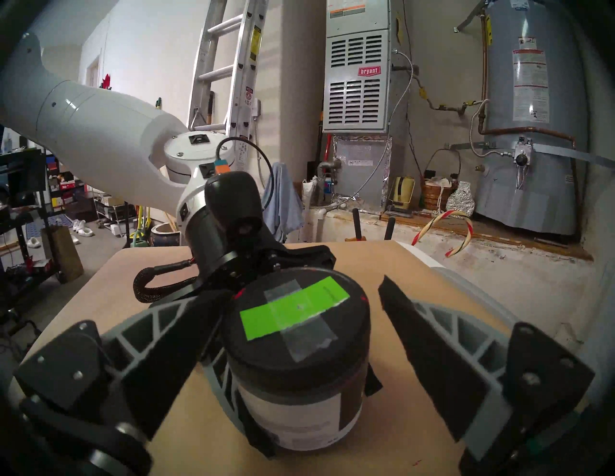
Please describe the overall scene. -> The photo shows a garage or utility area in which a gripper is positioned around a dark-lidded container on a brown work surface. A white robot arm extends from the left with a second device near the container. A ladder, a heating unit and a large grey tank stand against the walls behind.
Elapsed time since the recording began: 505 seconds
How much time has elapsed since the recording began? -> 505 seconds
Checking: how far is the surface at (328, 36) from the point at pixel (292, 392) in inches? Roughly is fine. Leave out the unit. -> 61
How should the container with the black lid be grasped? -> Close the gripper evenly around its sides and keep it upright while lifting.
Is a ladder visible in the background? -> Yes, it is.
